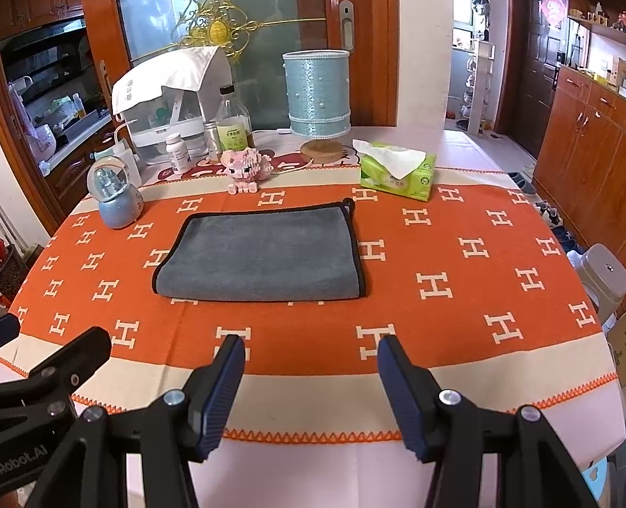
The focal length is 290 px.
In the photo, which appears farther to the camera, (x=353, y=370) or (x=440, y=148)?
(x=440, y=148)

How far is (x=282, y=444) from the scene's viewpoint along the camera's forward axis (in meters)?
0.248

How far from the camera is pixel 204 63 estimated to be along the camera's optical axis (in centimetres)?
55.8

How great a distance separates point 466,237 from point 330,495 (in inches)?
16.53

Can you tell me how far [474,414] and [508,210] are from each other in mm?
553

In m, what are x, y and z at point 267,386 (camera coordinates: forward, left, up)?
(0.294, 0.051, -0.145)

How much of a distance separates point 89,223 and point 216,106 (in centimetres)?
44.7

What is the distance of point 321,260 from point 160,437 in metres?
0.346

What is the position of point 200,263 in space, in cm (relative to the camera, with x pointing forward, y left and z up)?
(41.5, 16.9, -1.3)

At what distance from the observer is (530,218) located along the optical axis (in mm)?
463

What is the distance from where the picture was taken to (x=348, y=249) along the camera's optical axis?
408 millimetres

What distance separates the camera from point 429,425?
0.232 ft

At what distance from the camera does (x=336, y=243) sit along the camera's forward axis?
422mm

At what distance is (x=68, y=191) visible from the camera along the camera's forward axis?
3.895 ft

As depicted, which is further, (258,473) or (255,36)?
(255,36)

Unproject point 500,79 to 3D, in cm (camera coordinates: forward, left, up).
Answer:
(222.4, -200.4, 189.4)

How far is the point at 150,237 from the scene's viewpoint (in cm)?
49.3

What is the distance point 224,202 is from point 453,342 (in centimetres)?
46.6

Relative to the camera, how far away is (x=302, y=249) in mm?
421

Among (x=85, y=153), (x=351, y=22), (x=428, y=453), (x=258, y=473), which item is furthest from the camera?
(x=85, y=153)

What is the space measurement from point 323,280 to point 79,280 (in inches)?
18.30

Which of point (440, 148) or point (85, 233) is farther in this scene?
point (440, 148)

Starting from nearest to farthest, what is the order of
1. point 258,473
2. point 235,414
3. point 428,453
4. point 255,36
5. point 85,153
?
point 428,453 → point 258,473 → point 235,414 → point 255,36 → point 85,153
